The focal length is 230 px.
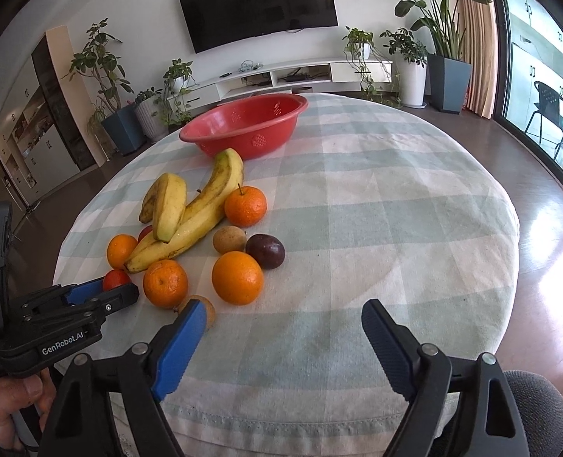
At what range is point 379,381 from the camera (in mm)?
100

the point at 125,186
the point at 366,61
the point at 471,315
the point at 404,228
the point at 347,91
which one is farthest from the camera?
the point at 347,91

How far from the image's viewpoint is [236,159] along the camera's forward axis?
229 millimetres

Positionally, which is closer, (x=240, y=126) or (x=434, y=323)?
(x=434, y=323)

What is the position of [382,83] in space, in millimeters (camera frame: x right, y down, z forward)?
(905, -1328, 1659)

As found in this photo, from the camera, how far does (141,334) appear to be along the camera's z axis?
0.488ft

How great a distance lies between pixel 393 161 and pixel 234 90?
2176 millimetres

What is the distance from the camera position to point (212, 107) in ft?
6.71

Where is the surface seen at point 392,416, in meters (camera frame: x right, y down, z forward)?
(0.060, 0.099, 0.082)

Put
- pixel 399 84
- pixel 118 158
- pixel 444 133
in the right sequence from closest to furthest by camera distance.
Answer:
pixel 444 133
pixel 399 84
pixel 118 158

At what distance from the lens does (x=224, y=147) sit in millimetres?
267

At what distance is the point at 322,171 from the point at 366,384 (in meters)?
0.21

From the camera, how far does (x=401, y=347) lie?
66mm

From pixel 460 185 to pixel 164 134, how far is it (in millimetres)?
2474

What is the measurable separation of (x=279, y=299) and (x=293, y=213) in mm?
87

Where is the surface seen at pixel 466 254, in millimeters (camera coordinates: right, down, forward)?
(149, 19, 143)

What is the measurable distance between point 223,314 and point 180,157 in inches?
12.68

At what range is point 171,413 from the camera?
99 mm

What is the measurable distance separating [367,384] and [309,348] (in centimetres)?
4.2

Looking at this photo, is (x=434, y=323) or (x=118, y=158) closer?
(x=434, y=323)

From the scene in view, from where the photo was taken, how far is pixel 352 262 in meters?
0.16

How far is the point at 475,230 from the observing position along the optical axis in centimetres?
15.4

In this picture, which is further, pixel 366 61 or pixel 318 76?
pixel 318 76
